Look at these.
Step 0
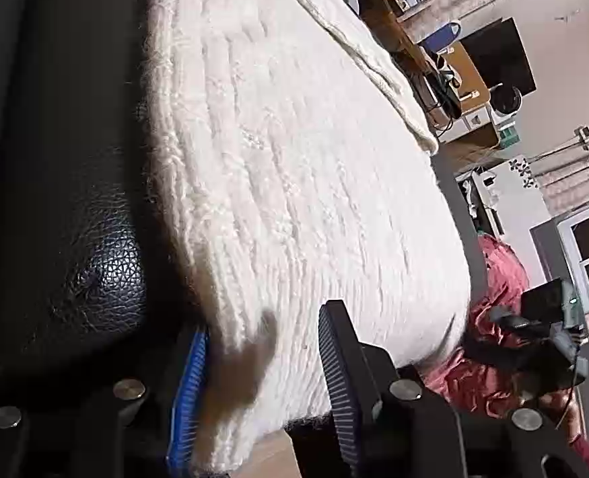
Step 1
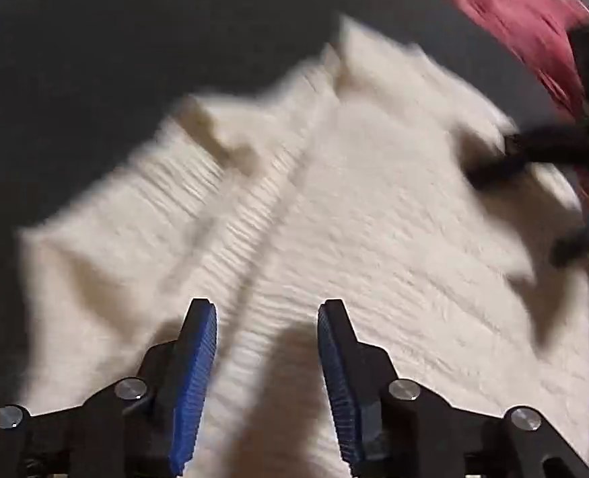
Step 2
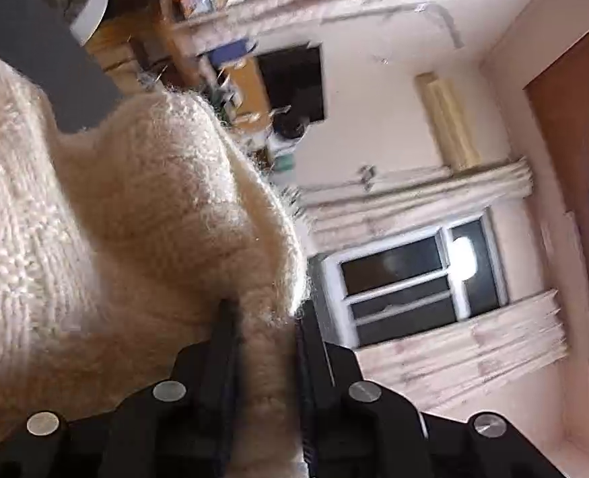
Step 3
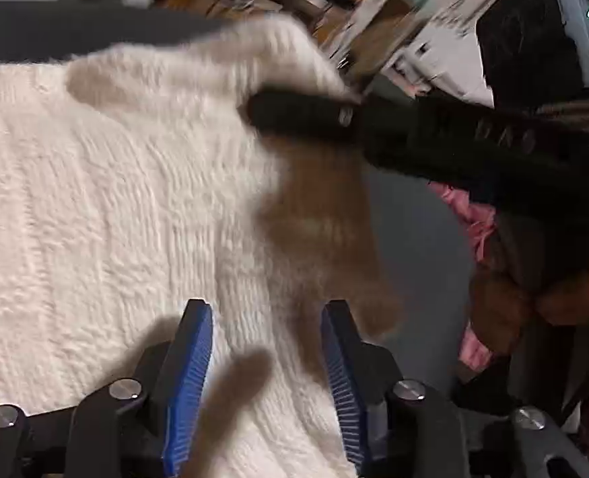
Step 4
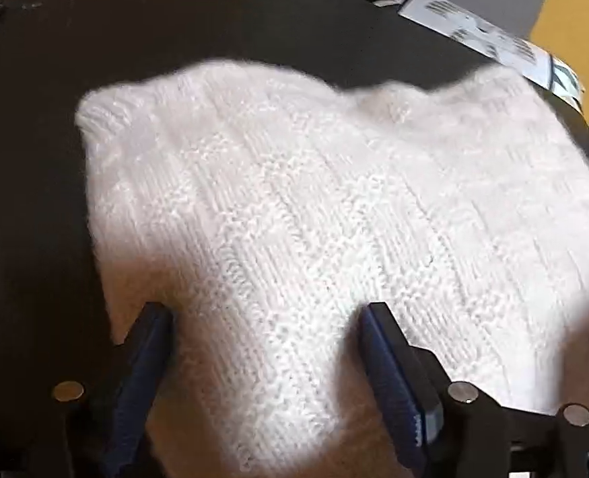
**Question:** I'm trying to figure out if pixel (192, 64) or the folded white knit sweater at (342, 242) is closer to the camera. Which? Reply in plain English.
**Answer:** Measured from the camera, the closer of pixel (192, 64) and the folded white knit sweater at (342, 242) is the folded white knit sweater at (342, 242).

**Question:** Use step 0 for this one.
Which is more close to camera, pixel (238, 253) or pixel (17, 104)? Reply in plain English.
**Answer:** Checking pixel (238, 253) against pixel (17, 104), the one with less depth is pixel (17, 104).

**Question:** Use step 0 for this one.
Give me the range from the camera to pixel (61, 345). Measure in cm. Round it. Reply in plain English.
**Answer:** The camera depth at pixel (61, 345) is 9 centimeters.

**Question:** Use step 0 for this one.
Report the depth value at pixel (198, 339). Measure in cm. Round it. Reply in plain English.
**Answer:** The distance between the lens and pixel (198, 339) is 11 centimeters.

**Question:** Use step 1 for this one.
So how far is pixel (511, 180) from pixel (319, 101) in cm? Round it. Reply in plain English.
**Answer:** distance from pixel (511, 180) to pixel (319, 101) is roughly 14 centimeters

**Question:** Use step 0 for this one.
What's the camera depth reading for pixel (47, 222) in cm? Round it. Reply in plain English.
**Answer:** The image puts pixel (47, 222) at a depth of 9 centimeters.

